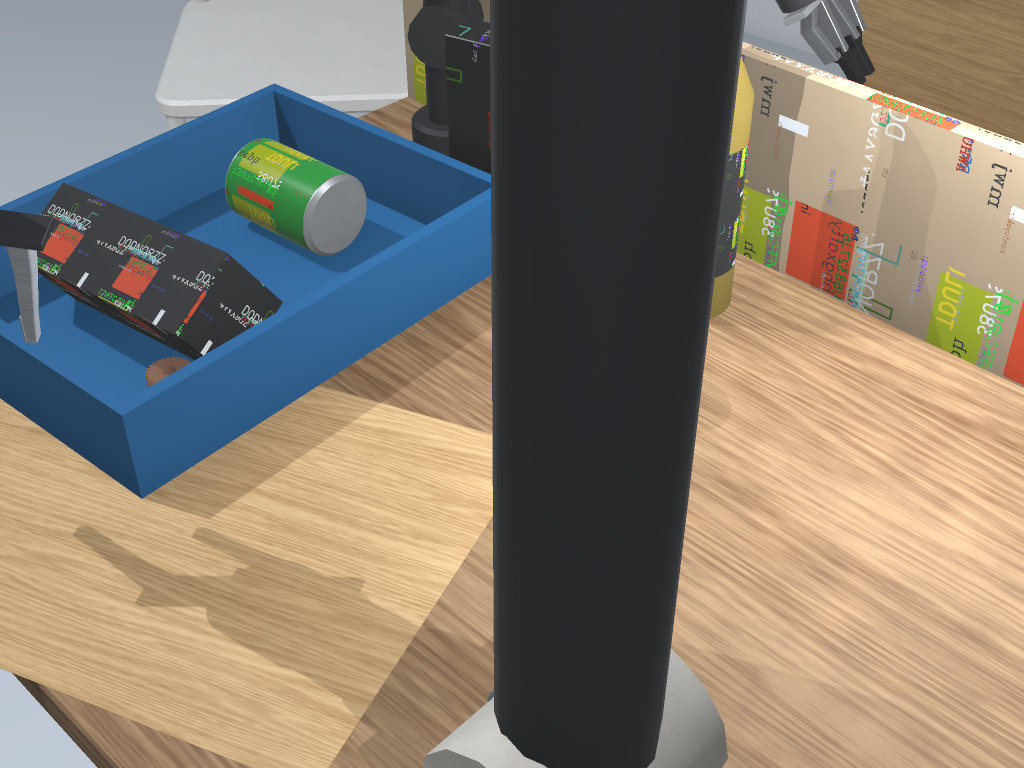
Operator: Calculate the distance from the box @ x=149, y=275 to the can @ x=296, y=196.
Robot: 7.3 inches
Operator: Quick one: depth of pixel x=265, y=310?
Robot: 39.9 inches
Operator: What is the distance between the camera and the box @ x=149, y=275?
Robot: 39.0 inches
